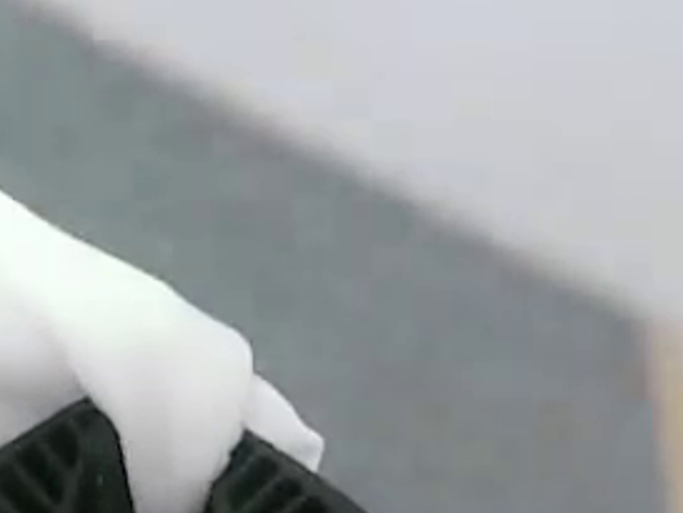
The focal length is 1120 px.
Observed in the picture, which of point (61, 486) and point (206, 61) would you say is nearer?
point (61, 486)

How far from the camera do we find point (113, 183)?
49.7cm

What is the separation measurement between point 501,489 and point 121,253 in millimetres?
209

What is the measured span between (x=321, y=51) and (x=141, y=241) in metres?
0.150

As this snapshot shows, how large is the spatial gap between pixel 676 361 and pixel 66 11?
396mm

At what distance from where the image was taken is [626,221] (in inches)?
25.44

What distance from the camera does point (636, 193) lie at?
2.064ft

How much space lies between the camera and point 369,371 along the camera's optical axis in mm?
527

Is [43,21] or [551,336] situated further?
[551,336]

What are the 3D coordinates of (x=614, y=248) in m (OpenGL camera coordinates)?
(0.155, 0.004, -0.664)

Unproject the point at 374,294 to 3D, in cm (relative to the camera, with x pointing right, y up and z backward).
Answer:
(1.6, -1.8, -55.8)

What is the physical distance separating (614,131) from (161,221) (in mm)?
246

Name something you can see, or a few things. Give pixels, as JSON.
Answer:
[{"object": "shirt", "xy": [41, 291]}]

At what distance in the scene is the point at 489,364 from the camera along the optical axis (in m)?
0.579

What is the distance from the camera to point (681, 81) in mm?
571

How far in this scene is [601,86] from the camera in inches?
22.72

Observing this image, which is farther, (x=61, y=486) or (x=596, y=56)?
(x=596, y=56)

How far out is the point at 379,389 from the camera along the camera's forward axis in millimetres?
524
